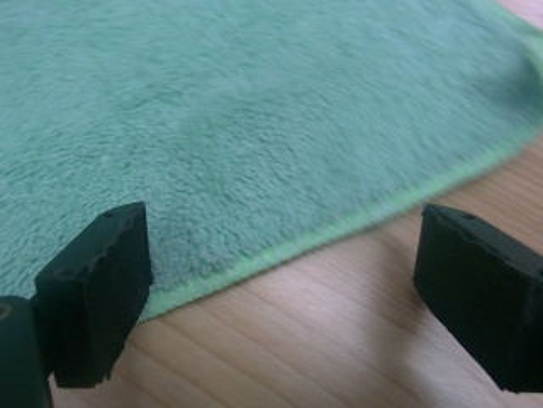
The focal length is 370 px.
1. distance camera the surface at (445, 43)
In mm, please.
approximately 145 millimeters
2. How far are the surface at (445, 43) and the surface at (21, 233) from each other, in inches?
approximately 6 inches
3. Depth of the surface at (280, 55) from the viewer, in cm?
approximately 14 centimeters
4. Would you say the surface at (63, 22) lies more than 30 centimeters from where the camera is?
no
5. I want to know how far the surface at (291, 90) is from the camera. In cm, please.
approximately 13 centimeters
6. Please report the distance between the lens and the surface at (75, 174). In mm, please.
approximately 113 millimeters
